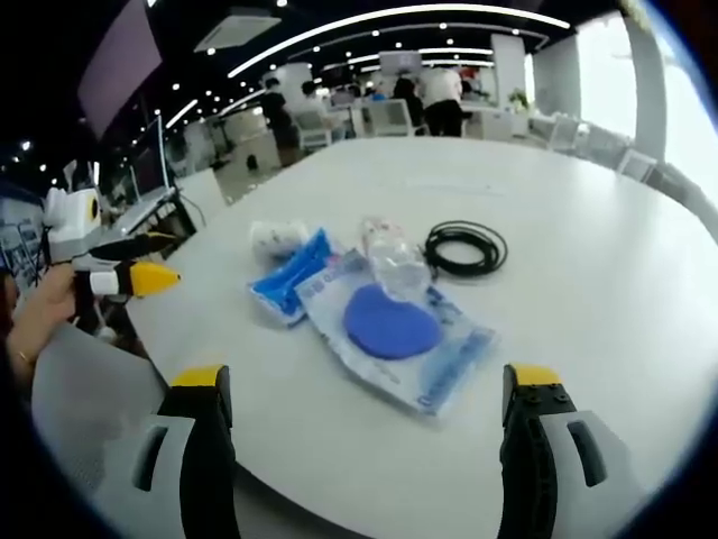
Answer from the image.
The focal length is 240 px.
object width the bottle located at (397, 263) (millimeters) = 57
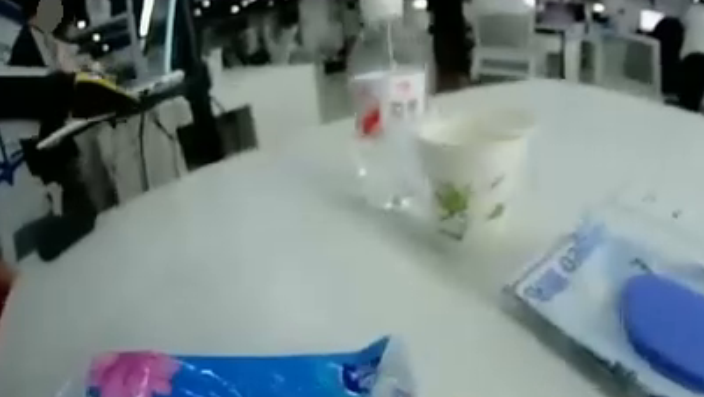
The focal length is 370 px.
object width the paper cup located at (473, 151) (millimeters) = 60
